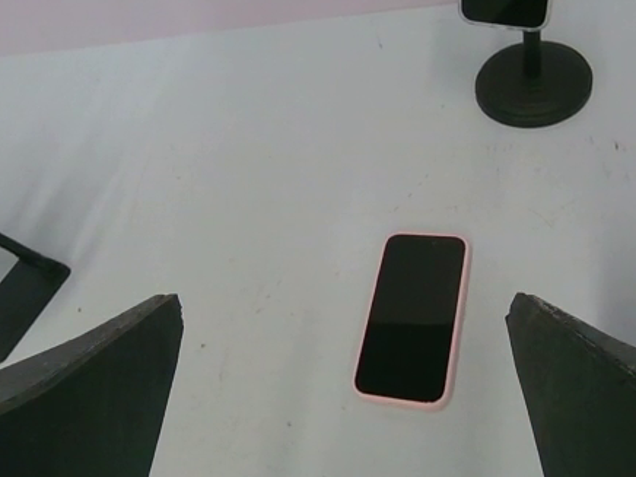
How far is the phone near <407, 356> from my fingertips? Report lengths in inches. Digits only.
Answer: 12
How far must I translate sideways so my jaws align with the pink case near <466, 264>? Report lengths in inches. Digits only. Positive means right.
Answer: 4
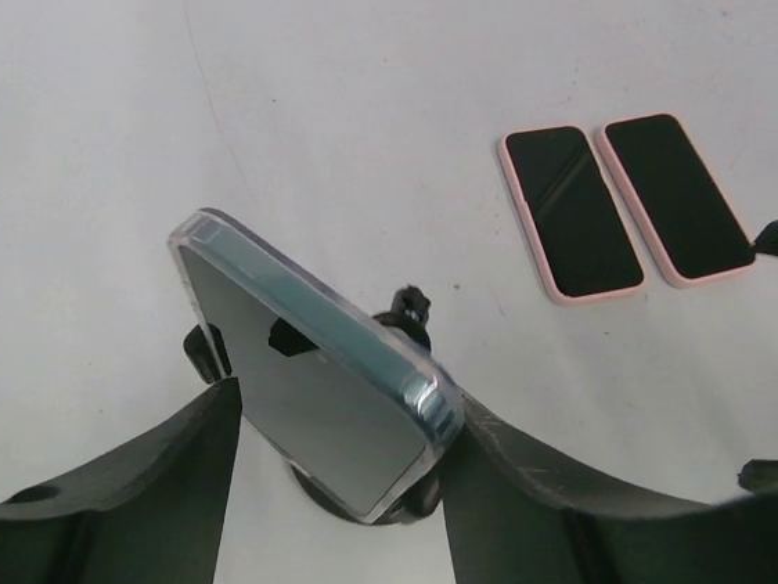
How far is the phone near <576, 233> from my fingertips? Report lengths in inches. Digits only.
Answer: 13
How far must I translate sideways so my jaws align with the pink case near <558, 296>? Report lengths in inches. Digits only. Use signs: + is right.
Answer: 6
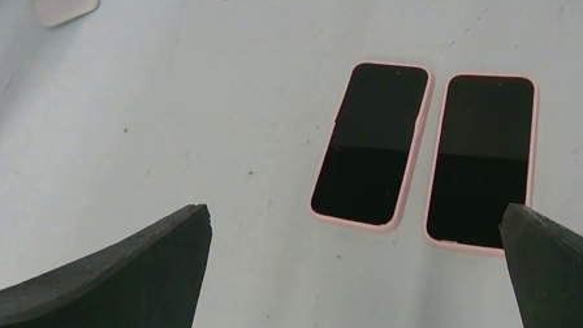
How far is the pink case near <392, 225> from my fingertips? Report lengths in inches. Digits only.
Answer: 10
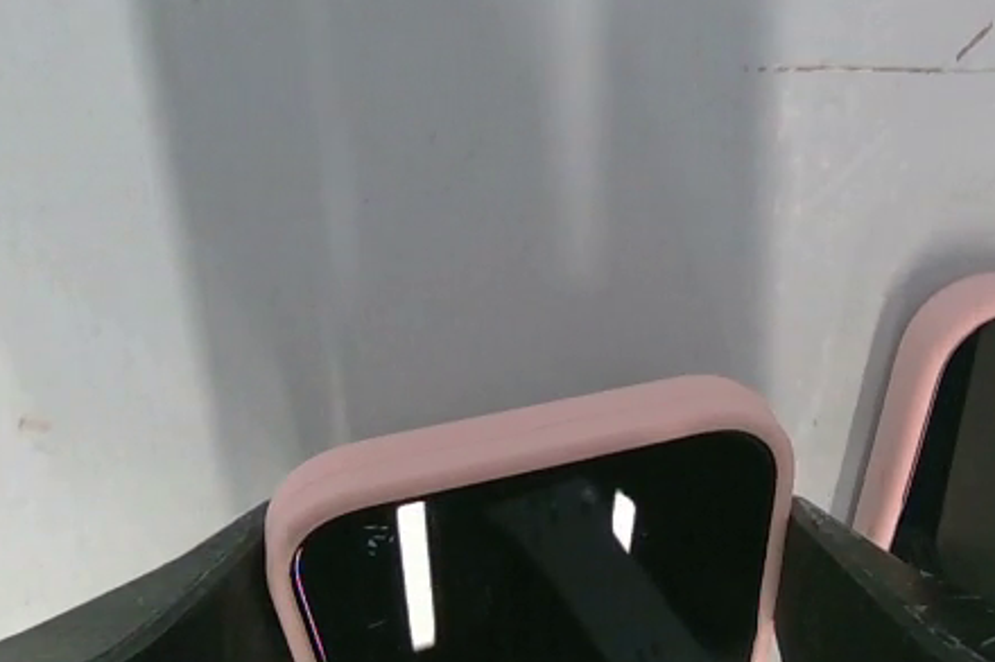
How far is the phone near <523, 597> from my fingertips? Report lengths in inches. Digits only.
Answer: 1
